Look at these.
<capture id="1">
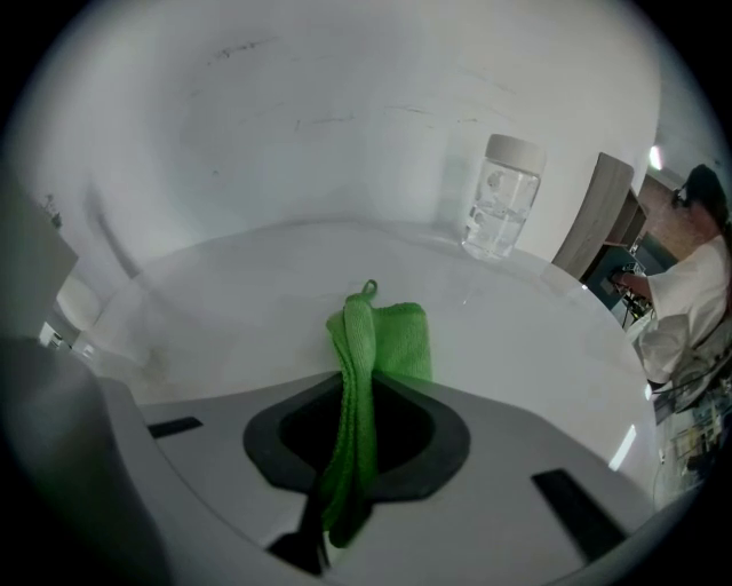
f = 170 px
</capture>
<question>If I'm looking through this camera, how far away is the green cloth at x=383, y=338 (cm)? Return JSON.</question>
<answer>{"answer_cm": 9.7}</answer>
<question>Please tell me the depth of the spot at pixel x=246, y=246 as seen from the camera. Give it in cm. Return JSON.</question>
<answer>{"answer_cm": 25.0}</answer>
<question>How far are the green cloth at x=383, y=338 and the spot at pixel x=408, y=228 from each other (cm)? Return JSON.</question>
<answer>{"answer_cm": 21.8}</answer>
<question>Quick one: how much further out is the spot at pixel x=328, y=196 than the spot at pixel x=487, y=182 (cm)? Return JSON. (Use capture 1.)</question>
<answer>{"answer_cm": 13.3}</answer>
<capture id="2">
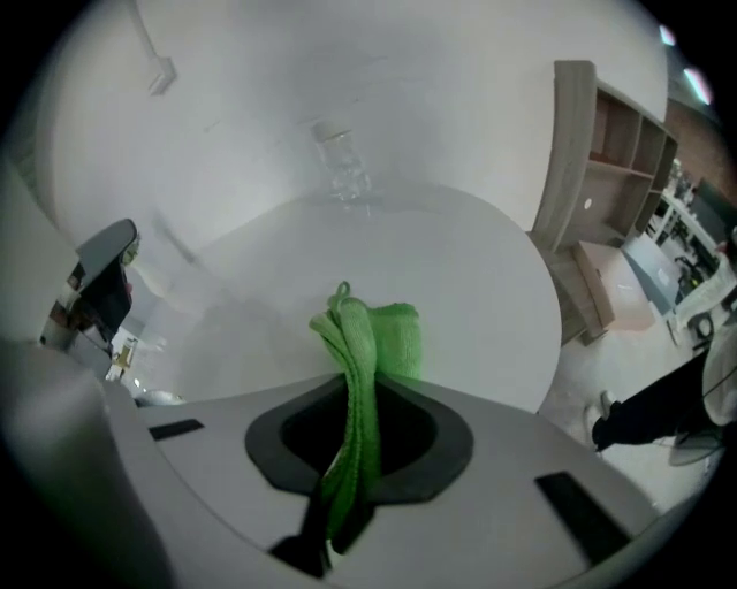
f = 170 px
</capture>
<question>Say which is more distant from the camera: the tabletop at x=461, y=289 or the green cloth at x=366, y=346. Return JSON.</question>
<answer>{"answer": "tabletop"}</answer>
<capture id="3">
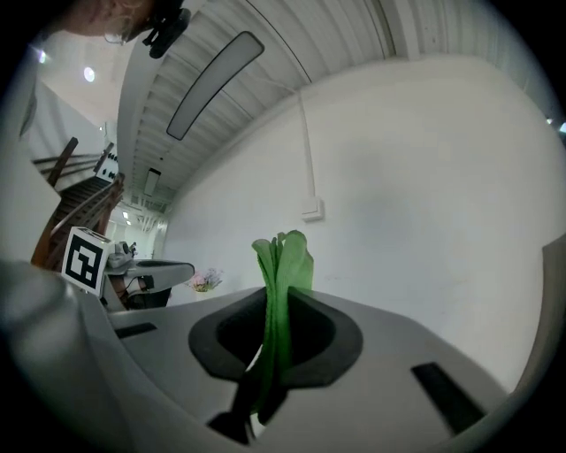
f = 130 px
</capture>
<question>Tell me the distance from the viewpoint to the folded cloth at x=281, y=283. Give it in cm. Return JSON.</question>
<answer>{"answer_cm": 8.2}</answer>
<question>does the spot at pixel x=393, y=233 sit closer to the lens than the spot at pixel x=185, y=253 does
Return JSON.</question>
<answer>{"answer": true}</answer>
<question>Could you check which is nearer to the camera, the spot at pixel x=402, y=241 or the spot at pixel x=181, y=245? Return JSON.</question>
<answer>{"answer": "spot at pixel x=402, y=241"}</answer>
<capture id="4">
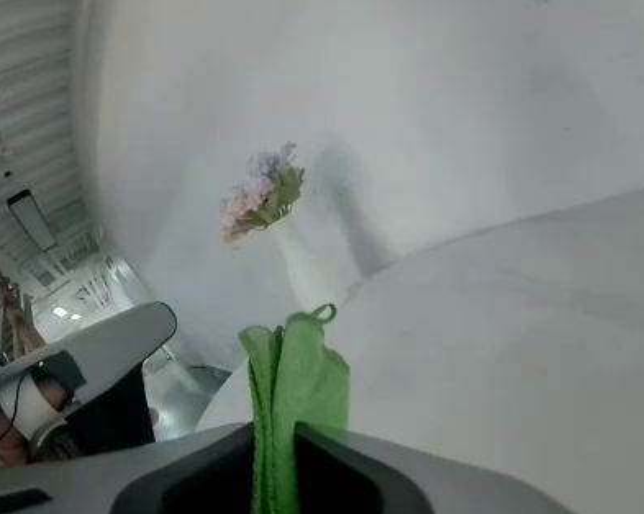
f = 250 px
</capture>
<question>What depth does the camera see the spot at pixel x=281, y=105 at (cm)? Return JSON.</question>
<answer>{"answer_cm": 55.0}</answer>
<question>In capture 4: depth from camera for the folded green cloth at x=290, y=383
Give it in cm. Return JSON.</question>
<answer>{"answer_cm": 8.0}</answer>
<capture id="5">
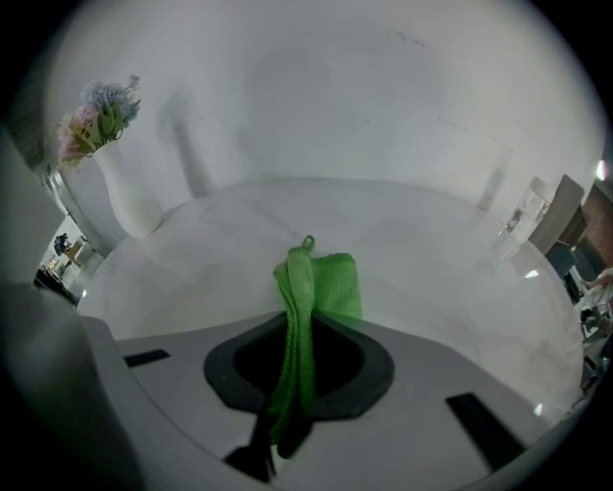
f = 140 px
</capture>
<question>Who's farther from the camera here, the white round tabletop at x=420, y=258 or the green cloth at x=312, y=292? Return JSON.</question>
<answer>{"answer": "white round tabletop"}</answer>
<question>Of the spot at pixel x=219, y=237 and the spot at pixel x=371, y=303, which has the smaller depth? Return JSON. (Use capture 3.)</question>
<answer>{"answer": "spot at pixel x=371, y=303"}</answer>
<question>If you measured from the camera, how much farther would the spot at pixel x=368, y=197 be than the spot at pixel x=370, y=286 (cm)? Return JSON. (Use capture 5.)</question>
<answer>{"answer_cm": 11.6}</answer>
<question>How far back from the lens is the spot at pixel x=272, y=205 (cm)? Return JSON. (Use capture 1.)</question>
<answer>{"answer_cm": 27.3}</answer>
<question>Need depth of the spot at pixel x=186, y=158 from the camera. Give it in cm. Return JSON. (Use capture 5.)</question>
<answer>{"answer_cm": 30.8}</answer>
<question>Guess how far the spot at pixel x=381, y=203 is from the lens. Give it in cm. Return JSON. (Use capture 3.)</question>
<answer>{"answer_cm": 39.9}</answer>
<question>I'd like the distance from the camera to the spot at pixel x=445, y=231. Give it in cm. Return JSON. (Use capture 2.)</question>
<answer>{"answer_cm": 18.4}</answer>
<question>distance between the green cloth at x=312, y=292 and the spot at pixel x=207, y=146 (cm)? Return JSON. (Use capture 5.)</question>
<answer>{"answer_cm": 41.5}</answer>
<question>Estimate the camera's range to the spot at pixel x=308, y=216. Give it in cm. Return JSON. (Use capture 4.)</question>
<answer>{"answer_cm": 67.4}</answer>
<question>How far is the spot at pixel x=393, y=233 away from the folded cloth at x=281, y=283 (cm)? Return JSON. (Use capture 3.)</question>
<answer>{"answer_cm": 45.8}</answer>
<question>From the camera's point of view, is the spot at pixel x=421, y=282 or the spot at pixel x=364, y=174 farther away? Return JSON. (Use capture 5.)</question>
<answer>{"answer": "spot at pixel x=364, y=174"}</answer>
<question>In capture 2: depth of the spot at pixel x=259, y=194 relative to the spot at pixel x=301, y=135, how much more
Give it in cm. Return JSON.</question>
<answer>{"answer_cm": 11.4}</answer>
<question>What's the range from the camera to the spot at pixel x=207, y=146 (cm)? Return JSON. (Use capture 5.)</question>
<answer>{"answer_cm": 28.5}</answer>
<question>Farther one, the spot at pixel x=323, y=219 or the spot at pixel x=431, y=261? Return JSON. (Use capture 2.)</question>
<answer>{"answer": "spot at pixel x=323, y=219"}</answer>
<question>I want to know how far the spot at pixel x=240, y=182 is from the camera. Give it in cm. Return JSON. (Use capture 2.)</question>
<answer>{"answer_cm": 40.9}</answer>
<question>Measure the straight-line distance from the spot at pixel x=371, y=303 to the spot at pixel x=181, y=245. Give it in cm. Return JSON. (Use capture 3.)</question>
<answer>{"answer_cm": 188.4}</answer>
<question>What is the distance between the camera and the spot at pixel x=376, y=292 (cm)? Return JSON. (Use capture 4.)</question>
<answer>{"answer_cm": 46.0}</answer>
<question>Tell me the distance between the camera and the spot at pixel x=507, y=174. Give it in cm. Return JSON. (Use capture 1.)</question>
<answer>{"answer_cm": 12.6}</answer>
